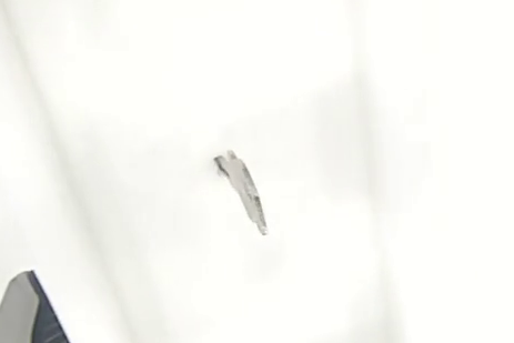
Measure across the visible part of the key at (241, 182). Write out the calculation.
True size: about 3.7 cm
Edges: (223, 153), (267, 223)
Apparent size = sqrt((267 - 223)^2 + (223 - 153)^2) = 83 px
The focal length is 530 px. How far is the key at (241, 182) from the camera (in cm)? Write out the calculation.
Distance = focal length * true size / apparent size = 530 * 3.7 / 83 = 23.6 cm
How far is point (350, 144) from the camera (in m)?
0.239
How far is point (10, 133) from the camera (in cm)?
21.2
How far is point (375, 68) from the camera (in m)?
0.228
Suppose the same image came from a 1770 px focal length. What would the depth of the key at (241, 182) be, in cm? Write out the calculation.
Distance = focal length * true size / apparent size = 1770 * 3.7 / 83 = 78.9 cm
